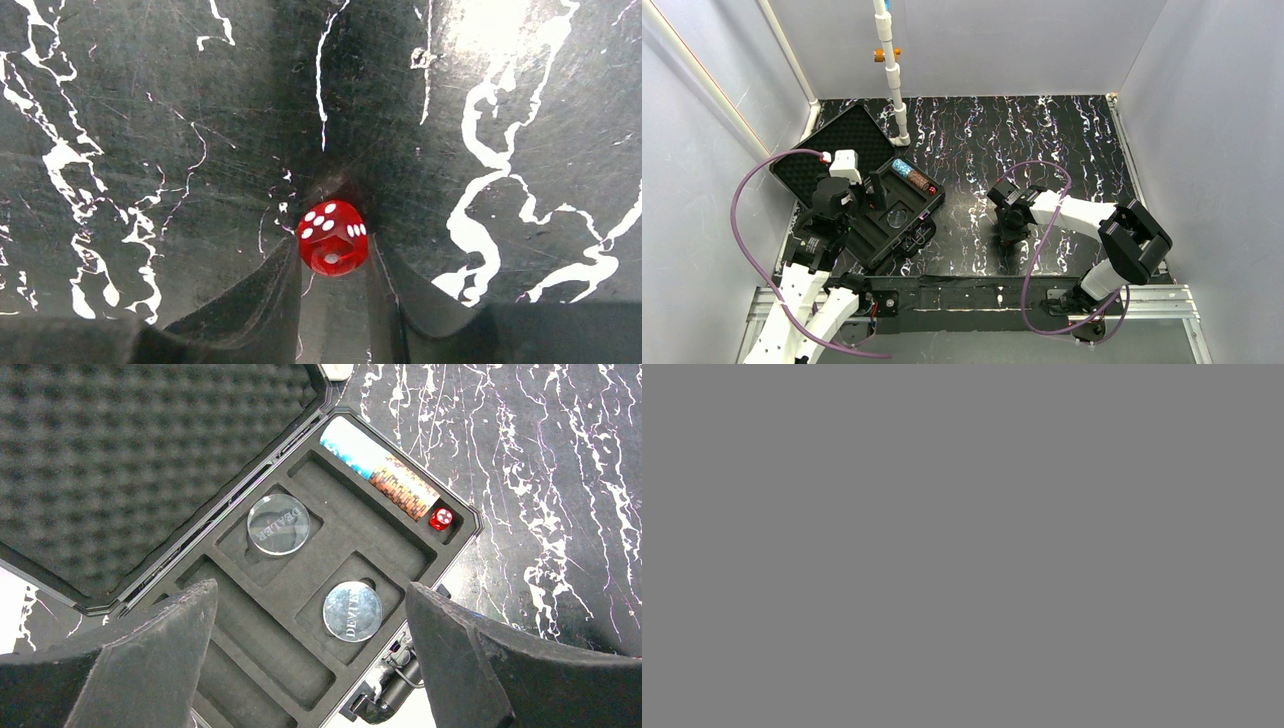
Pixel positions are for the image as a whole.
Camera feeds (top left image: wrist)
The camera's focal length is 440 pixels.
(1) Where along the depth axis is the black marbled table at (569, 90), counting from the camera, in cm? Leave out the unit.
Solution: 11.1
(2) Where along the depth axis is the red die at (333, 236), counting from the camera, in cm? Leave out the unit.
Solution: 13.4
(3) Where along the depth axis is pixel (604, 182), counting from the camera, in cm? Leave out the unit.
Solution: 12.8
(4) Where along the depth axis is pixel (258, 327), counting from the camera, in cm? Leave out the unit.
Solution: 7.0
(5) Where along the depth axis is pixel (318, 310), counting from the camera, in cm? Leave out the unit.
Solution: 18.2
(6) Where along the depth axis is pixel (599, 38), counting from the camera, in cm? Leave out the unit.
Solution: 10.2
